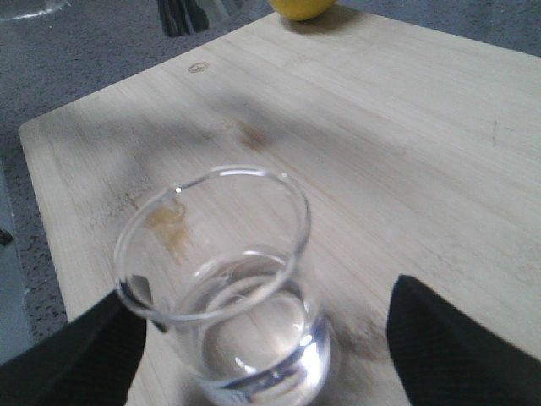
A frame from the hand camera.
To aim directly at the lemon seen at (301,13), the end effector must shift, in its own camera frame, up.
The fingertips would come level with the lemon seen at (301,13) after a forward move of 10.0 inches.
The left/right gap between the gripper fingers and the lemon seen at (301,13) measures 1.0 inches right.
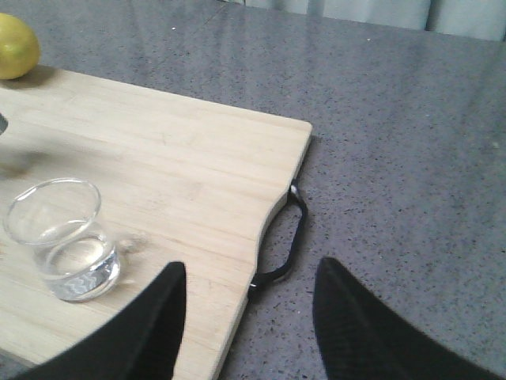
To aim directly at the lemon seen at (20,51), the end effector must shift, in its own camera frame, up.
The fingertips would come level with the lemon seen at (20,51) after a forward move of 12.3 inches.
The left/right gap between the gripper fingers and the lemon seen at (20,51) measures 9.0 inches left.
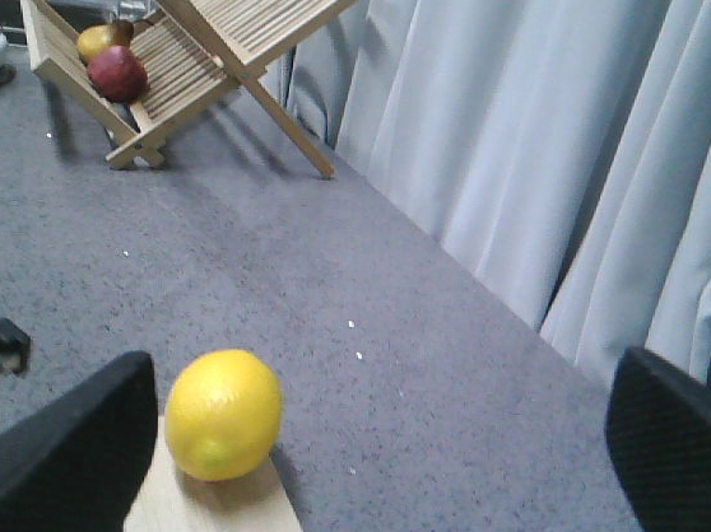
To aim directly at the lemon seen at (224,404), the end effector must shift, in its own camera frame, down.
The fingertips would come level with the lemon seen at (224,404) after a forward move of 6.8 inches.
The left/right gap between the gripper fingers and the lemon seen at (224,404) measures 3.4 inches left.
